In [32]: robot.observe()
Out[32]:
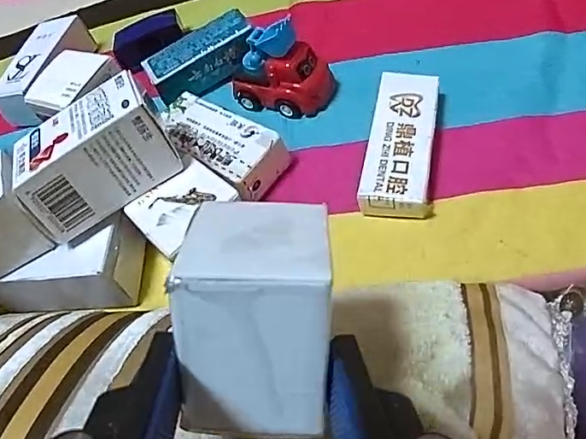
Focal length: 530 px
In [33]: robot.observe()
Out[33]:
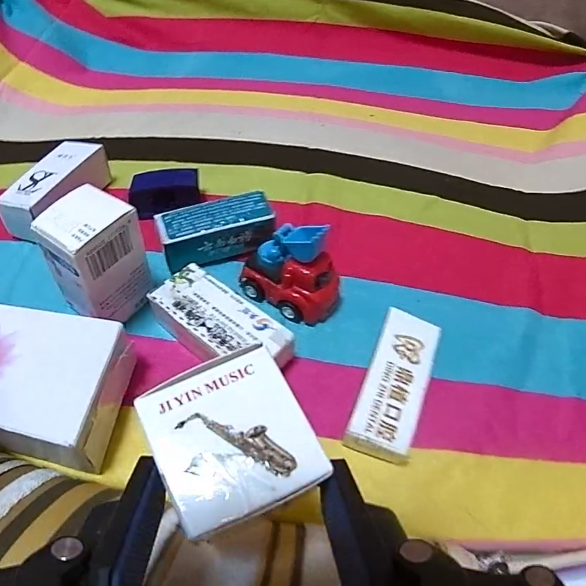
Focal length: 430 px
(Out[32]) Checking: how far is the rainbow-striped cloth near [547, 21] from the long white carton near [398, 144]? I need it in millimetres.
Best guess: 147 millimetres.
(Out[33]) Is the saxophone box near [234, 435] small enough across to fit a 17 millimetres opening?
no
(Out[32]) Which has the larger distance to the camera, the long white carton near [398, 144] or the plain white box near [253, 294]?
The long white carton, it's more distant.
